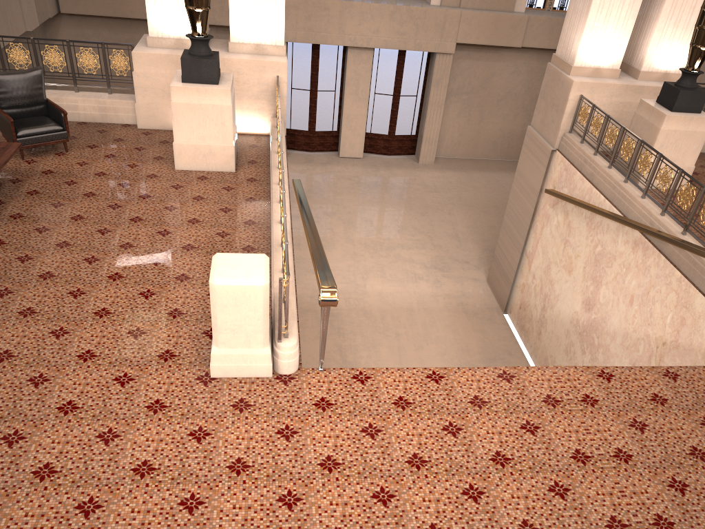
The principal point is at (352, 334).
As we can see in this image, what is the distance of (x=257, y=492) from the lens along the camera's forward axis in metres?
3.63

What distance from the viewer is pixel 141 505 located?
348cm

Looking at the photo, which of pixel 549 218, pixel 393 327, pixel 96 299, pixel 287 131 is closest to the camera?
pixel 96 299

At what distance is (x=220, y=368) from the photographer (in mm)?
4345

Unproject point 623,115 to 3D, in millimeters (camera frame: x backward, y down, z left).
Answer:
(-8795, -3171, -3928)

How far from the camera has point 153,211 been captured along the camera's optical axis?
6.32 meters

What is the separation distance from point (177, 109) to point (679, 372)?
5.72 meters

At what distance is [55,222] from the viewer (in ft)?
19.6

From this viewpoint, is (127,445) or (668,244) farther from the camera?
(668,244)

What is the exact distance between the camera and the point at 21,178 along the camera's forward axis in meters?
6.66

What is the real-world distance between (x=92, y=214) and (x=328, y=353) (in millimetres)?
4269

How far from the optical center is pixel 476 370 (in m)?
4.72

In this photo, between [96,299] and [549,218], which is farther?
[549,218]

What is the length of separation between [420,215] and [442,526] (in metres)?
10.8

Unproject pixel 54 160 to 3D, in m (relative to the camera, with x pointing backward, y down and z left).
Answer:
(-7.09, -2.02, 3.49)

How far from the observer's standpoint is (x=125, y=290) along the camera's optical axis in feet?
16.9

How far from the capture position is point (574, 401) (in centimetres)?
454

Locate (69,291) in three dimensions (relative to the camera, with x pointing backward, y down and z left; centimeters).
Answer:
(-507, -35, 236)

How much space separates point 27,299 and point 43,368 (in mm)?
930

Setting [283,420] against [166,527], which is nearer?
[166,527]

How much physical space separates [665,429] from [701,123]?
5087 millimetres

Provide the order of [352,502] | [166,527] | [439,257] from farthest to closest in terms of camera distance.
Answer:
[439,257] > [352,502] > [166,527]

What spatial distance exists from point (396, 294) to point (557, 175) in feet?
11.2
